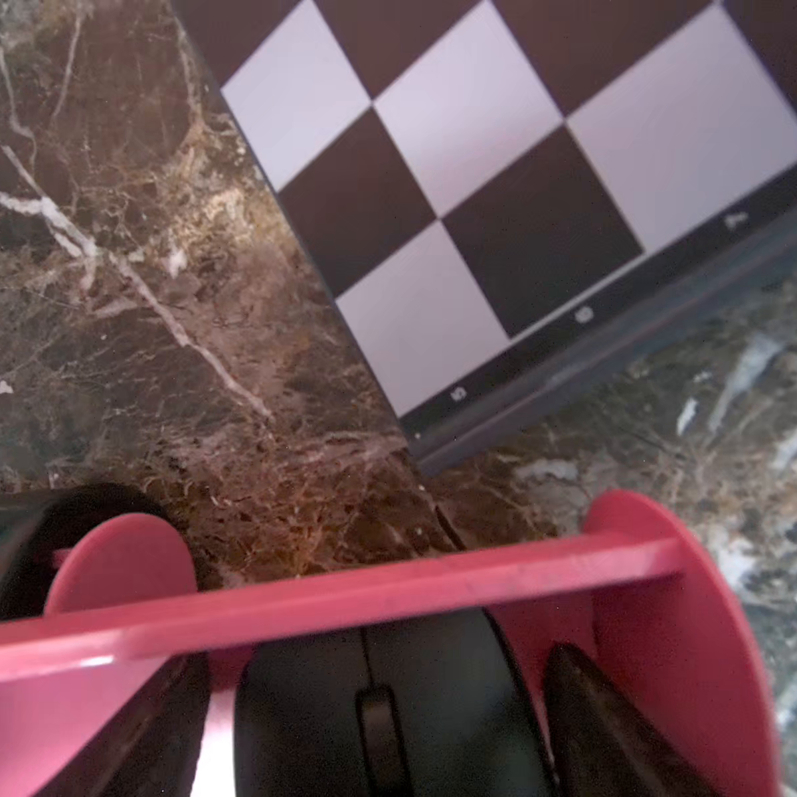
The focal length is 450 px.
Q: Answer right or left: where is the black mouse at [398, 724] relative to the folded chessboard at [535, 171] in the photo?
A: left
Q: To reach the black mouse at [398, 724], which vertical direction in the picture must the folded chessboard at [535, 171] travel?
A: down
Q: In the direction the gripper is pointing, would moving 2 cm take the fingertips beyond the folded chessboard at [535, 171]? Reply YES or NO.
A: NO
